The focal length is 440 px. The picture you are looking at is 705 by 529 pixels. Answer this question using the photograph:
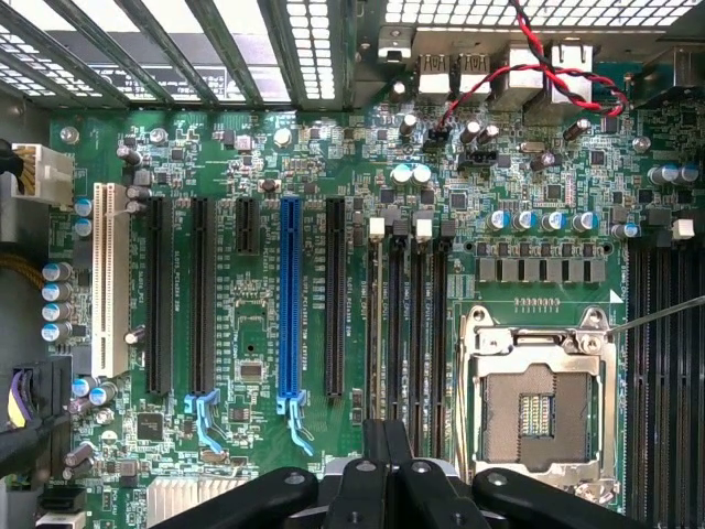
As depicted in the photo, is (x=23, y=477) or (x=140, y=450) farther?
(x=140, y=450)

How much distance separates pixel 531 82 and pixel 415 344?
0.125 metres

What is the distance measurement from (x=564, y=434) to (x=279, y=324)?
0.146 meters

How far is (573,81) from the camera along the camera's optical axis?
178mm

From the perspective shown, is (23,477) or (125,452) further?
(125,452)

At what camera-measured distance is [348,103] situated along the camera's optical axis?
0.201 m

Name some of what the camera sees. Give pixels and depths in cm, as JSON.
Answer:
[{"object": "CPU socket", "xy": [539, 408], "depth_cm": 20.5}, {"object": "ram", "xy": [376, 330], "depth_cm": 20.5}]

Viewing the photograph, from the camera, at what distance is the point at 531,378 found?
0.672 feet

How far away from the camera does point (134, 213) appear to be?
198 mm

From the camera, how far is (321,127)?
207mm

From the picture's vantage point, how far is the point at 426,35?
0.573 ft

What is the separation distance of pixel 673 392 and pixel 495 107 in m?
0.161

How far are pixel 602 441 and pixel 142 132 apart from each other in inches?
10.41

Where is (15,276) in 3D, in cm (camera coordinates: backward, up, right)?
(-19.2, -0.3, -15.0)

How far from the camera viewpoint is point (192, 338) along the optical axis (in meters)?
0.200

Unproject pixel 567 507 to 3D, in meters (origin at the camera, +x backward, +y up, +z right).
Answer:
(-0.084, -0.047, 0.042)

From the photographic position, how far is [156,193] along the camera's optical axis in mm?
206
